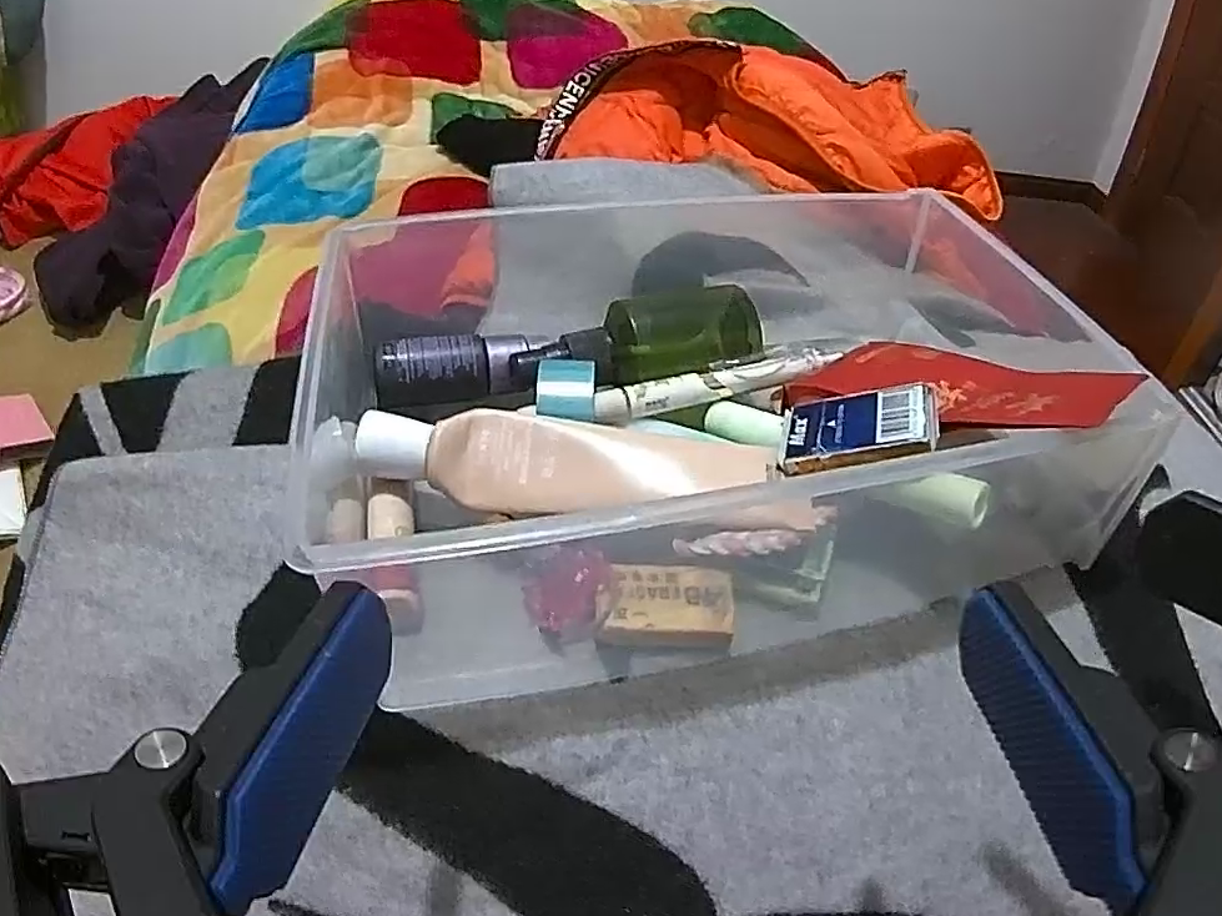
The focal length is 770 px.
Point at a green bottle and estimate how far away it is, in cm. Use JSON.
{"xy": [684, 331], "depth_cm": 28.7}
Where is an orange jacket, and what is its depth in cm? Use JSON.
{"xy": [803, 125], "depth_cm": 53.2}
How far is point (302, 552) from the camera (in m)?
0.143
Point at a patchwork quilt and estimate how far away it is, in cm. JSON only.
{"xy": [378, 100], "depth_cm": 69.5}
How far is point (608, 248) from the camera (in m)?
0.293
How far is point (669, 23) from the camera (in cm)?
93.8
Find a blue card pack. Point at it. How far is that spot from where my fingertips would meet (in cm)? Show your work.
Where the fingertips would meet: at (675, 580), depth: about 13.1 cm
Blue card pack: at (859, 431), depth: about 23.5 cm
Ahead = object depth - fingertip depth = 23.5 - 13.1 = 10.4 cm
Right of the fingertips: about 5.7 cm
Down from the fingertips: about -1.9 cm
Straight-line distance = sqrt(ahead^2 + right^2 + down^2) = sqrt(10.4^2 + 5.7^2 + (-1.9)^2) = 12.0 cm
